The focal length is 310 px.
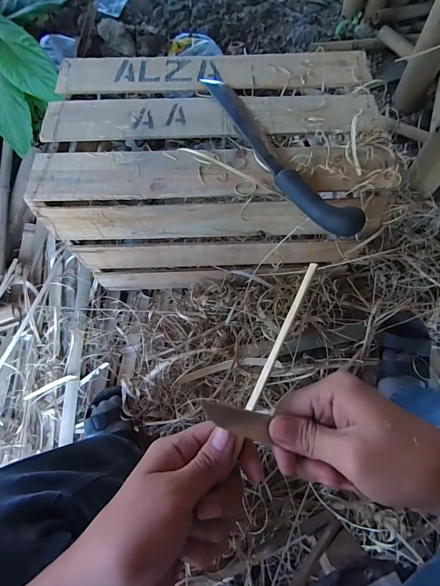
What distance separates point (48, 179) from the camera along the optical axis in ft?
1.679

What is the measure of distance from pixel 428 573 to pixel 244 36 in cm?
155.6

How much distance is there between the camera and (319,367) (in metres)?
0.668

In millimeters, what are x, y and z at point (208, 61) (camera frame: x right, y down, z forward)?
(-22, -448, 607)

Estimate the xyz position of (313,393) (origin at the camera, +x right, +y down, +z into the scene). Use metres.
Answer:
(0.064, 0.068, 0.214)

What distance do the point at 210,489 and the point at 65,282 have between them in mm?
762

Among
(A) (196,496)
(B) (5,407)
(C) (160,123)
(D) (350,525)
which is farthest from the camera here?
(B) (5,407)

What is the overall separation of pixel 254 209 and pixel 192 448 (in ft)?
1.280

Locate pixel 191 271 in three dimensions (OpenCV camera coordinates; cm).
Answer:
(-6.9, -5.2, 75.5)

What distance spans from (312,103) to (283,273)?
0.334 meters

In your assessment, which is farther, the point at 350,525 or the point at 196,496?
the point at 350,525

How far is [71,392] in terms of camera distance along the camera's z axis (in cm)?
72.2

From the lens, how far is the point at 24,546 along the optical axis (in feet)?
0.857

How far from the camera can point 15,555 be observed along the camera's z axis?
25.4 centimetres

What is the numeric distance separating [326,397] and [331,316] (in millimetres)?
501

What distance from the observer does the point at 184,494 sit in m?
0.189

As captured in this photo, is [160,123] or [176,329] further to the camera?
[176,329]

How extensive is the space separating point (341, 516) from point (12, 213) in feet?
3.602

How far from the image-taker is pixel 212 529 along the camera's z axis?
200 mm

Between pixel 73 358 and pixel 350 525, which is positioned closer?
pixel 350 525

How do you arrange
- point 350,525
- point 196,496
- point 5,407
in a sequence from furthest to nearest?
point 5,407, point 350,525, point 196,496

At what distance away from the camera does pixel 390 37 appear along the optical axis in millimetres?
1056

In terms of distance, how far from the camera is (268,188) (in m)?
0.488
